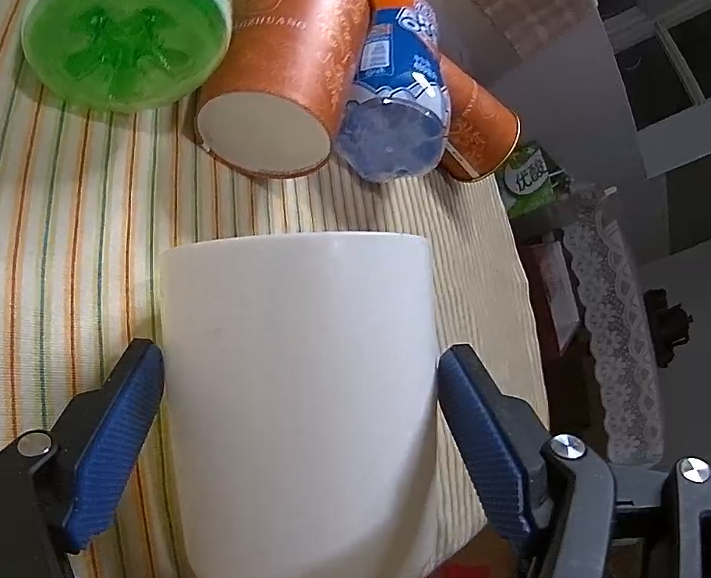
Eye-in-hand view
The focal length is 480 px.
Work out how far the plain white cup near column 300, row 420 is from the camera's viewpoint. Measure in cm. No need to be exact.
About 9 cm from the camera.

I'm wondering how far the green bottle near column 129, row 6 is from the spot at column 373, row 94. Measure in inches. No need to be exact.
Just about 5 in.

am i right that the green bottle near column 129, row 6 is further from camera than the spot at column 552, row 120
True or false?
False.

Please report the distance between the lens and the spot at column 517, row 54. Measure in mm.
About 521 mm from the camera.

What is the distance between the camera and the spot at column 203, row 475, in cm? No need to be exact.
Somewhere near 10 cm.

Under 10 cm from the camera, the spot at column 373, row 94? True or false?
False.

